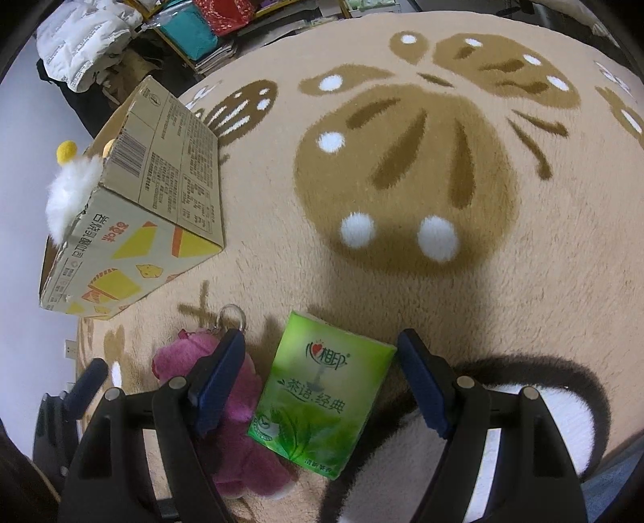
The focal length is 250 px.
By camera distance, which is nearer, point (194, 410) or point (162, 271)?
point (194, 410)

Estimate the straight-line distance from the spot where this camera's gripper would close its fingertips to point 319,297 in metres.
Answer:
0.024

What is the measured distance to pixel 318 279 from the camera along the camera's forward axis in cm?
14.6

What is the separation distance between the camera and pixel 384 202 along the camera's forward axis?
0.143 meters

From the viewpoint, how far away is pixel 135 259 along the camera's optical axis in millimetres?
147

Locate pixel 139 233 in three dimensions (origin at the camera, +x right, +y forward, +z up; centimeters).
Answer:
(-11.7, 12.6, 2.1)

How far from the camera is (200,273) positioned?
0.185m

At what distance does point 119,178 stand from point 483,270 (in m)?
0.202

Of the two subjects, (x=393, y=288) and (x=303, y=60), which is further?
(x=303, y=60)

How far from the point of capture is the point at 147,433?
166mm

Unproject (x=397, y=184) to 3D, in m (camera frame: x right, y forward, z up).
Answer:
(0.047, 0.143, 0.051)

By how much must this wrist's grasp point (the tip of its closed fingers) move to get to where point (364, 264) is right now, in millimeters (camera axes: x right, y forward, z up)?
(23, 9, 37)

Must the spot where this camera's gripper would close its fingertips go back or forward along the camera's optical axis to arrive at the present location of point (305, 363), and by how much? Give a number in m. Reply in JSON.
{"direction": "back", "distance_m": 0.022}

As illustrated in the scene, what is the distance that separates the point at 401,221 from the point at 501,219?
0.204 ft

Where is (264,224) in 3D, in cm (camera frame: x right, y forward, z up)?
(-4.0, 17.1, 3.0)

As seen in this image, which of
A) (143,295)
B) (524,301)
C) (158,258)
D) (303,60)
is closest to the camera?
(524,301)

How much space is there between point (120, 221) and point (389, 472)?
0.210m

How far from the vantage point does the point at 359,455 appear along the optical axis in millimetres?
108

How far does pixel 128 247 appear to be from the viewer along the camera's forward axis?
5.20 inches

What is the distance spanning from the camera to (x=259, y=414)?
109mm

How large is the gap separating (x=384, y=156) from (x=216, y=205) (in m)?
0.135

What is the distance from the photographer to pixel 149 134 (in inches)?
4.82

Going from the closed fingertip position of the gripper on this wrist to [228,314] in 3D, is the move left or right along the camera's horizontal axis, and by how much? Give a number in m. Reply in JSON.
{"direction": "left", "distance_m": 0.067}

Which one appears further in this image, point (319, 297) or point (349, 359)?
point (319, 297)

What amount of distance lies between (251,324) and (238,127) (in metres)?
0.202

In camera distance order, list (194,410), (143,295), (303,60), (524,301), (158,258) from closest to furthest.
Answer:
(194,410) < (524,301) < (158,258) < (143,295) < (303,60)

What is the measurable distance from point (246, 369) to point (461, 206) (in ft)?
0.511
